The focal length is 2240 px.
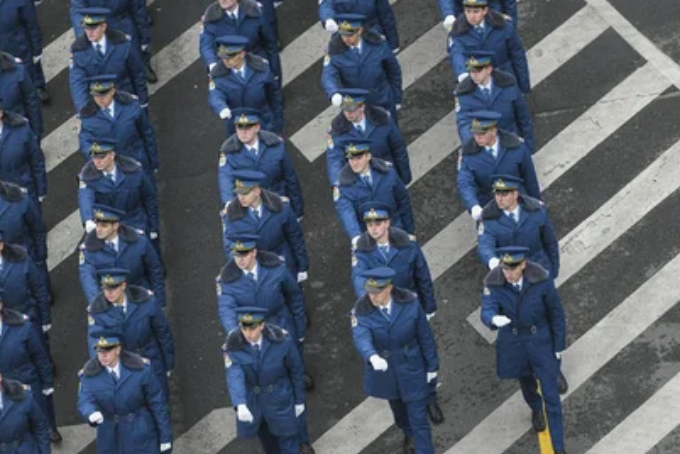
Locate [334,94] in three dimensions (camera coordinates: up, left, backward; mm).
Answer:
(1391, 62, -23473)

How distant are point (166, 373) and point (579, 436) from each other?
4.10m

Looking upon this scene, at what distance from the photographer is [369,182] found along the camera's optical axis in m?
22.5

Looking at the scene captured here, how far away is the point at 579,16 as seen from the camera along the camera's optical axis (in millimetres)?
26208

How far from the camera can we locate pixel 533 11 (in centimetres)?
2636

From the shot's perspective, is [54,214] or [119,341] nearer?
[119,341]

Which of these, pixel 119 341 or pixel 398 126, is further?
pixel 398 126

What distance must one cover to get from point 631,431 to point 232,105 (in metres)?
5.59

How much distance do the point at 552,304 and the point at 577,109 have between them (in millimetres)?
4664

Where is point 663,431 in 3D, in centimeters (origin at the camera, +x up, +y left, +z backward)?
(-197, -313, -2161)

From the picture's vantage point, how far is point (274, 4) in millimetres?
25995

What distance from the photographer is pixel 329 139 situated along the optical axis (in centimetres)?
2343

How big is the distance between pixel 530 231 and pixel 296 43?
5733mm

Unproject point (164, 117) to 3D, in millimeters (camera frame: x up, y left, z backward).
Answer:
(1255, 2014, -25745)

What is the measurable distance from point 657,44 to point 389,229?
18.2ft

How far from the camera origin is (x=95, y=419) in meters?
20.4

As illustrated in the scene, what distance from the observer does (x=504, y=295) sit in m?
21.0

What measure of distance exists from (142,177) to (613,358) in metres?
5.10

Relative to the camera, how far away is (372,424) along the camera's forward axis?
22.3 metres

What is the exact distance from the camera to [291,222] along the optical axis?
22.4 m
